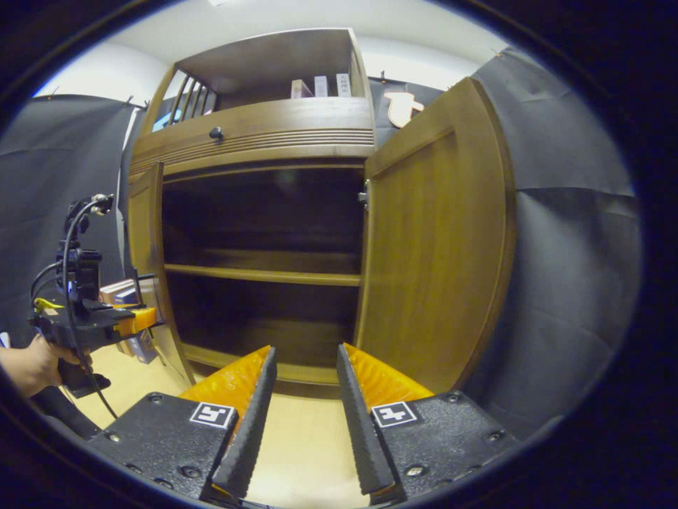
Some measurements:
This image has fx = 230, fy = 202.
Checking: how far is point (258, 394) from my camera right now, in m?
About 0.075 metres.

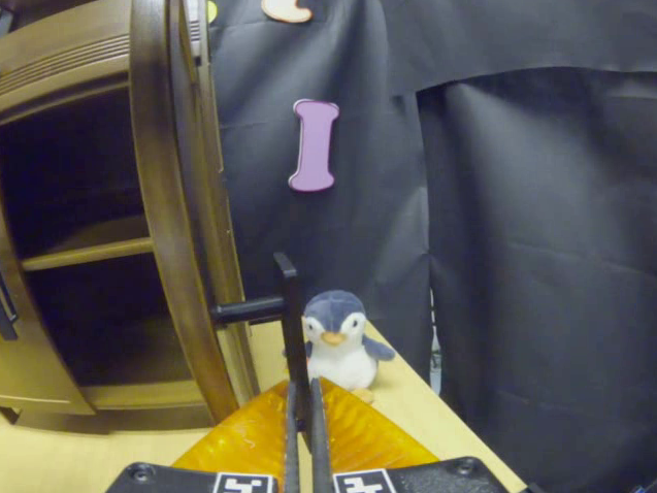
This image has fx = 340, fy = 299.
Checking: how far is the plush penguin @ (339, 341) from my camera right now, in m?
About 0.234 metres.

